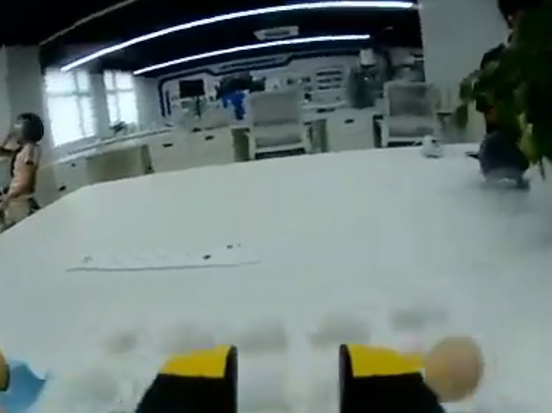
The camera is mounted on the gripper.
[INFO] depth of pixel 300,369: 19.0 centimetres
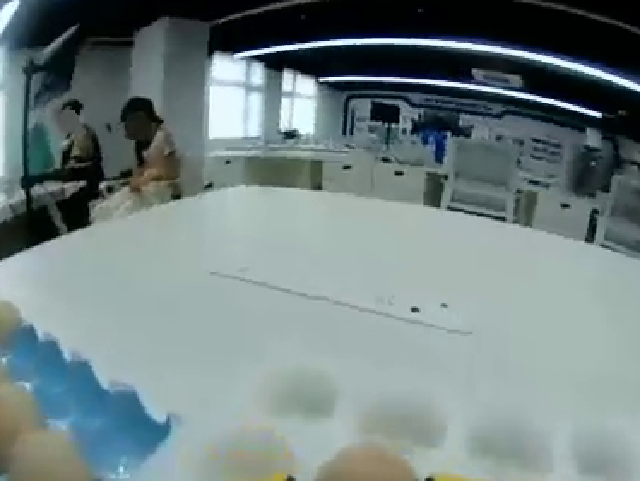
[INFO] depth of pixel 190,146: 422.7 centimetres
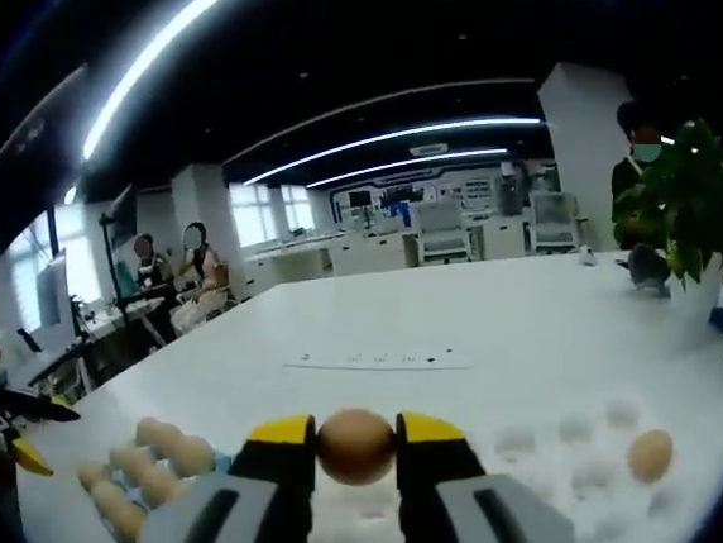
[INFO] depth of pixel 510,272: 65.3 centimetres
